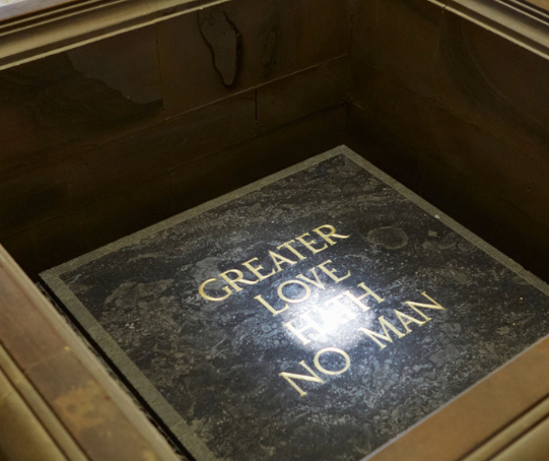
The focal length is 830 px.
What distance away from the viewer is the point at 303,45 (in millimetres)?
2874

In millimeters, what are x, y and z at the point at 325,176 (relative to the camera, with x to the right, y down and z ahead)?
(189, -201, 3095)

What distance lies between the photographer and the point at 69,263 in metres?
2.71

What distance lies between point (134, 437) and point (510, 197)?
5.94 feet

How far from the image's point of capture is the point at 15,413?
4.02ft

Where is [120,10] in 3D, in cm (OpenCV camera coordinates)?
(-43, -62, 240)

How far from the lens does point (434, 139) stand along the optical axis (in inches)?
112

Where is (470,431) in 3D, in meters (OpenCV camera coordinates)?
(0.29, 0.29, 1.20)

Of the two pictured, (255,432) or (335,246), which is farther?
(335,246)

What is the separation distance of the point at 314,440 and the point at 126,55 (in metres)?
1.21

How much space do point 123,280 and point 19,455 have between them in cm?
147

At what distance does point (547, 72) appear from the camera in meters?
2.31

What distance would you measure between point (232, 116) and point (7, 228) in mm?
828

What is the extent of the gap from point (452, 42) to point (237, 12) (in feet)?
2.21

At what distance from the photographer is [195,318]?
8.26 feet

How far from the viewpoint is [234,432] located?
2205 millimetres

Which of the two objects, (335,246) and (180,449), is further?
(335,246)

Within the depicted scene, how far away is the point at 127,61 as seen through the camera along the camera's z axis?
96.6 inches

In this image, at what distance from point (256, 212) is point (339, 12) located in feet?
2.44

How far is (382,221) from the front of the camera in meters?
2.88

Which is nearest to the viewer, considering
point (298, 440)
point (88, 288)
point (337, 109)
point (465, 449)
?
point (465, 449)

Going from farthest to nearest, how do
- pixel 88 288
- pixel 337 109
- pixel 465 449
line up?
pixel 337 109
pixel 88 288
pixel 465 449

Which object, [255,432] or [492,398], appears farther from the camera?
[255,432]
